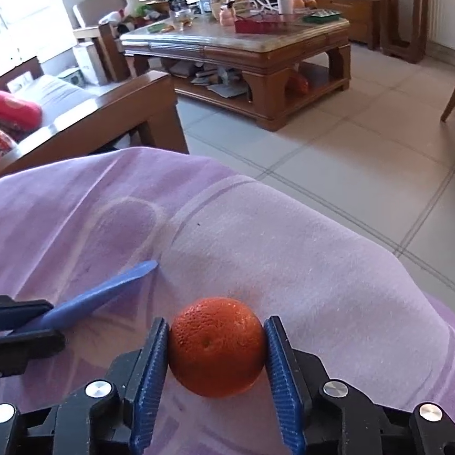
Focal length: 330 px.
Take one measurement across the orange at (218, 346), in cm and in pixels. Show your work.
Real span ≈ 3.7 cm
Edge pixels: (218, 297), (218, 399)
Apparent span = 399 - 297 = 102 px
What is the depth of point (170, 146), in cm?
93.1
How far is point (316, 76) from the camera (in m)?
1.656
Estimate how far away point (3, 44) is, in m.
2.114
